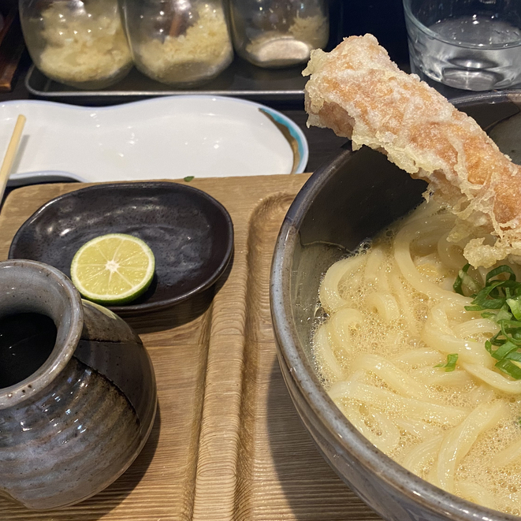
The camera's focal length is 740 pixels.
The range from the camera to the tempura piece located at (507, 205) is 24.2 cm.
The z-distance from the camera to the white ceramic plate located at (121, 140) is 42.9 cm.
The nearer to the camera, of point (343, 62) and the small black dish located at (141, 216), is point (343, 62).
